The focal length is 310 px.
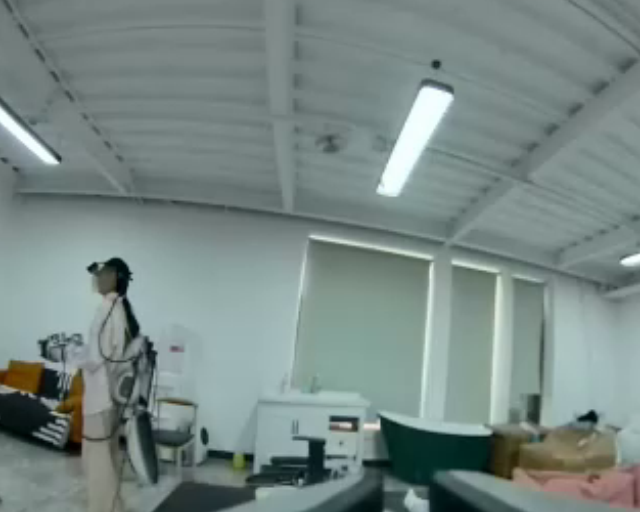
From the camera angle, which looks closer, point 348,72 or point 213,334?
point 348,72

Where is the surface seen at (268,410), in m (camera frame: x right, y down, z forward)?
(-0.494, 1.317, 2.516)

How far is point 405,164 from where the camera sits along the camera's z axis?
214.8 cm

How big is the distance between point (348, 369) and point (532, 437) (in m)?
2.123

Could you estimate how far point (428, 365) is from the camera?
3261mm

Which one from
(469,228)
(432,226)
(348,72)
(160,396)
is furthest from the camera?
(432,226)

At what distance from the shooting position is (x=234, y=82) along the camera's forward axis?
2137 mm

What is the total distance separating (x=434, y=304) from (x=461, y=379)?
1.011 m

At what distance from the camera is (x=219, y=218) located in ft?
12.079

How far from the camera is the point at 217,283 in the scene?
11.230 ft

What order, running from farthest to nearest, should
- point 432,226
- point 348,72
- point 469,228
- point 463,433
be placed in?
point 432,226, point 469,228, point 463,433, point 348,72

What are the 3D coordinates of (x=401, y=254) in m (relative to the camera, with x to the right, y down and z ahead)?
(0.997, -0.030, 3.738)

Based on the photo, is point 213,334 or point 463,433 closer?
point 463,433

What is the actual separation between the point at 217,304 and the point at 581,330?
16.037ft

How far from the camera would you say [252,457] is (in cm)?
281.8

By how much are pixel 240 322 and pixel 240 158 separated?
163.7cm

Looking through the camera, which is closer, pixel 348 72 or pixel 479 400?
pixel 348 72

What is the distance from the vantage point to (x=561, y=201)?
250.8 cm

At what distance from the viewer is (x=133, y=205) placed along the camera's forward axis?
3661 mm

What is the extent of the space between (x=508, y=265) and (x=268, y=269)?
310.4cm

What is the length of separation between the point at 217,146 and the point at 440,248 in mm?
2733

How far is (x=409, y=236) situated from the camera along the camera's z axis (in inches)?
148.05

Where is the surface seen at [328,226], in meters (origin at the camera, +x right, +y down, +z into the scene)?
(0.093, -0.354, 3.753)
